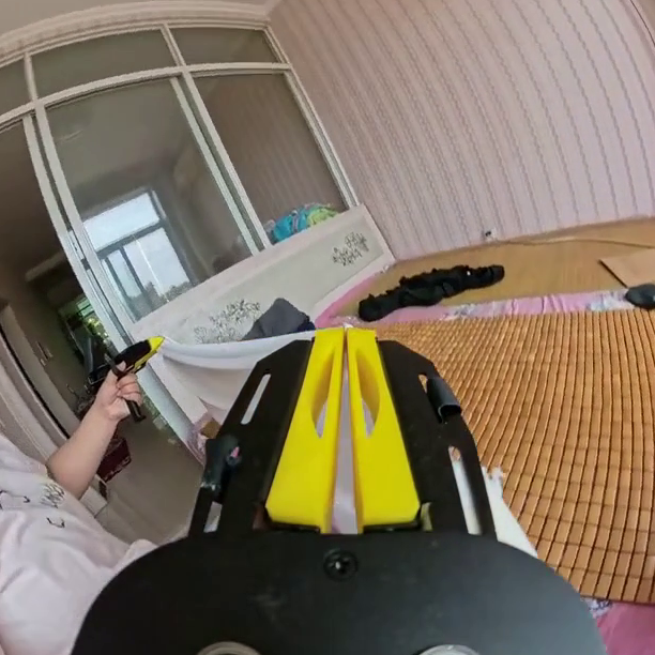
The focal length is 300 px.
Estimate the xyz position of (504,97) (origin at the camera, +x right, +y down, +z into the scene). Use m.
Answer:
(0.981, -1.299, 1.212)

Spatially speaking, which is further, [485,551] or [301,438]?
[301,438]

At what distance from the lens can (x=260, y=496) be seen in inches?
2.39

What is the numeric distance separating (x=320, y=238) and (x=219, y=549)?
2.131 meters

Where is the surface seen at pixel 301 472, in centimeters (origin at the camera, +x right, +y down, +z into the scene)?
(-0.6, 3.4, 6.6)

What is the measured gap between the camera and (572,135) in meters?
1.098

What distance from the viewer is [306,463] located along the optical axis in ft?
0.225

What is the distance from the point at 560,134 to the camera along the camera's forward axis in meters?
1.139

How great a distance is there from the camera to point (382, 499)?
60mm

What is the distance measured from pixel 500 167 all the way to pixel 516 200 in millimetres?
226

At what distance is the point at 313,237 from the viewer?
2037mm

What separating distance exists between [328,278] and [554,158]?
165.3cm

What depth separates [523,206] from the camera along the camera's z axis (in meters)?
1.509

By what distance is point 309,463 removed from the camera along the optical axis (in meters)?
0.068

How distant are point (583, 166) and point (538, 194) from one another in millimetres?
331

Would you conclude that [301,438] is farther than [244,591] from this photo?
Yes

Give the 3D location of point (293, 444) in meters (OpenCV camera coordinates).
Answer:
(-0.009, 0.030, 0.073)

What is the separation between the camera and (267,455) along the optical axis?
0.070m

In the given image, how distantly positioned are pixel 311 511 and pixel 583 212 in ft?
6.718

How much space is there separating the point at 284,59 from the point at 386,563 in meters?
2.864
